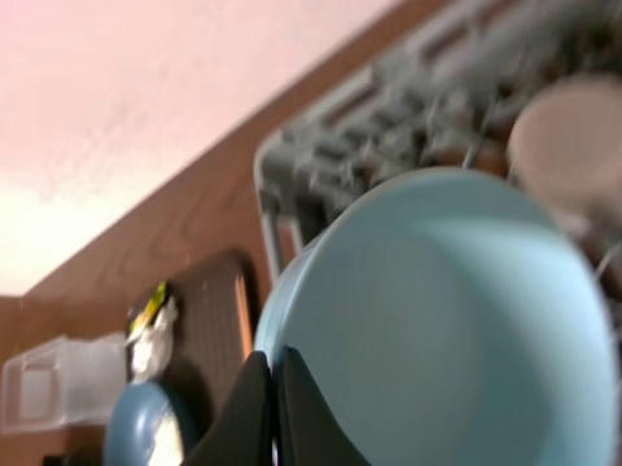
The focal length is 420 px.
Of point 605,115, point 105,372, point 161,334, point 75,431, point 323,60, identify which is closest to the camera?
point 605,115

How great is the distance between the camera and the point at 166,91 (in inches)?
19.12

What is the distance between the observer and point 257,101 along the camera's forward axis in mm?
539

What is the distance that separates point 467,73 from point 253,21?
21.8cm

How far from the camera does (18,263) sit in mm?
885

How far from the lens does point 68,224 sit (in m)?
0.756

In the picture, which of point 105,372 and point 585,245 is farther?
point 105,372

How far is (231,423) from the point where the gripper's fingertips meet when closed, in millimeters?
33

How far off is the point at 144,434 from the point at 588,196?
62.2 centimetres

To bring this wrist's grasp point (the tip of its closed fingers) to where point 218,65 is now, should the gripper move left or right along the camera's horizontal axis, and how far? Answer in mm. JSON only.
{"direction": "left", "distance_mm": 95}

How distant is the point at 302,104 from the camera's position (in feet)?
1.650

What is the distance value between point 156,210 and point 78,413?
0.337 metres

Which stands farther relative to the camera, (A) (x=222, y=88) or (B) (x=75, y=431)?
(B) (x=75, y=431)

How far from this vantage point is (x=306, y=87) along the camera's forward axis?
50.4cm

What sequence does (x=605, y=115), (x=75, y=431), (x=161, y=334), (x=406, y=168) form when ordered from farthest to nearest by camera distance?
(x=75, y=431)
(x=161, y=334)
(x=406, y=168)
(x=605, y=115)

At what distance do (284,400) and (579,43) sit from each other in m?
0.344

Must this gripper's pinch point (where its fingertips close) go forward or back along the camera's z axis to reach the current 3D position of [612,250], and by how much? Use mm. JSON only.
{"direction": "forward", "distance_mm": 183}

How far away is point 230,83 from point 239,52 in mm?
50

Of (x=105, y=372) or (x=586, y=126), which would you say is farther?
(x=105, y=372)

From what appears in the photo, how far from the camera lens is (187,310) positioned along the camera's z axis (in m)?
0.587

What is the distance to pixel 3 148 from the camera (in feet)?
1.702

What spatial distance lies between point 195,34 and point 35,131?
25.9 cm

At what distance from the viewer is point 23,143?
51.6cm

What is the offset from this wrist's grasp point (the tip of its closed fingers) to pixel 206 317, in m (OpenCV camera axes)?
(-0.131, 0.080, 0.462)

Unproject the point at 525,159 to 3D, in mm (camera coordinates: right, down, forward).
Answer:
(113, -39, 236)

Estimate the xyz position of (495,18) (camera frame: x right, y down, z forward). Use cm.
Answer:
(12.4, -14.5, 29.7)

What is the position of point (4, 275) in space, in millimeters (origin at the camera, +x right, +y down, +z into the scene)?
(-741, 102, 938)
